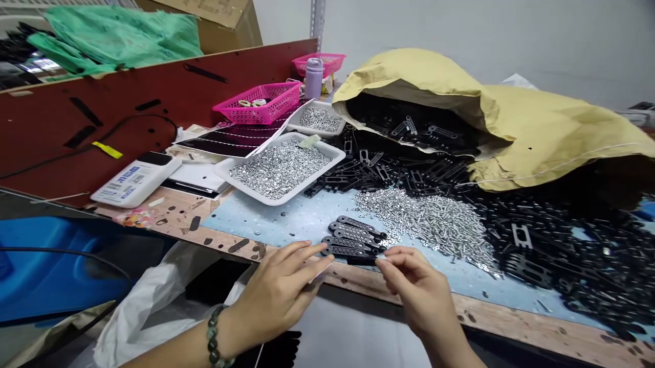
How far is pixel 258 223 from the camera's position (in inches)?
12.08

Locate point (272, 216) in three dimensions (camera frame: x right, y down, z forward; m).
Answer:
(-0.101, 0.084, 0.321)

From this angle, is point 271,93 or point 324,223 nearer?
point 324,223

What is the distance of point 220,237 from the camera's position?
0.927ft

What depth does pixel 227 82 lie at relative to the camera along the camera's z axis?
451 millimetres

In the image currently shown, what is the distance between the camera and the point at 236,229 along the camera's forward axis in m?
0.294

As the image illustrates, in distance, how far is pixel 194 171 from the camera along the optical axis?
0.351 m

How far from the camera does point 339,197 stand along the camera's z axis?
37.0 cm

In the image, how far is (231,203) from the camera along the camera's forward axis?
33.3 cm

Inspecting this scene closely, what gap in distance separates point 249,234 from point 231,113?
42.5 centimetres

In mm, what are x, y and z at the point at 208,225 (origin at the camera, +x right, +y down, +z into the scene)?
(-210, 99, 296)

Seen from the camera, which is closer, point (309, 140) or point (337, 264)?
point (337, 264)

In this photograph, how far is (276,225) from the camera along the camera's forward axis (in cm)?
31.0

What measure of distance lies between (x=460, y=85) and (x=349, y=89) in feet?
0.877

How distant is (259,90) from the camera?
1.815 feet

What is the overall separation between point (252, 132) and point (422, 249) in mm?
605

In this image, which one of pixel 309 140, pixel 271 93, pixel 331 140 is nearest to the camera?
pixel 309 140

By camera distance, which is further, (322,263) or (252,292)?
(322,263)

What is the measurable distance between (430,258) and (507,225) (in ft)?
0.664

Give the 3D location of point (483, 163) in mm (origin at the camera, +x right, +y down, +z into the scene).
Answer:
(408, -70, 408)

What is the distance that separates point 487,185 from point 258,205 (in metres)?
0.520

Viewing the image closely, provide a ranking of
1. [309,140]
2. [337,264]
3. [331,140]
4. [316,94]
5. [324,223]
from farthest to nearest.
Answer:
[316,94]
[331,140]
[309,140]
[324,223]
[337,264]

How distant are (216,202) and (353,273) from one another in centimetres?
31.2
